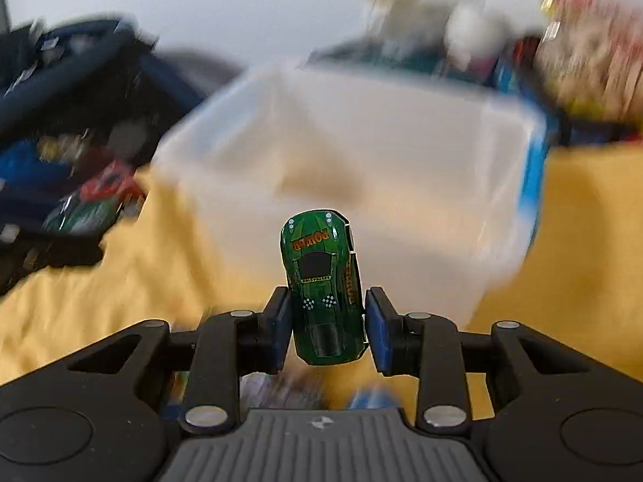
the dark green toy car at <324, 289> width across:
2.3 centimeters
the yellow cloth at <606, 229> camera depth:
32.9 centimeters
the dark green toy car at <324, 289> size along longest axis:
5.3 centimeters
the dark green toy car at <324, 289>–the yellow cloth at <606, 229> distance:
33.5 centimeters
